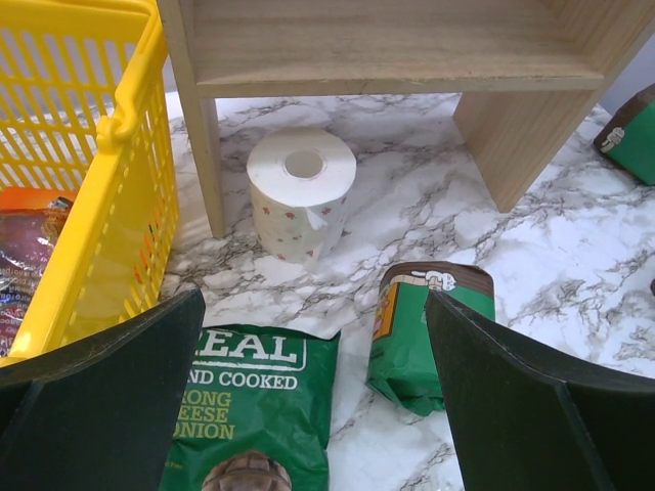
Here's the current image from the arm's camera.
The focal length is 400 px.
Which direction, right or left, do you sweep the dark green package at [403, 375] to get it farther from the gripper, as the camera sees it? Right.
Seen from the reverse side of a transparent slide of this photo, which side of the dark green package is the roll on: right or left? Right.
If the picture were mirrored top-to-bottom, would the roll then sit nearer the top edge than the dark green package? No.
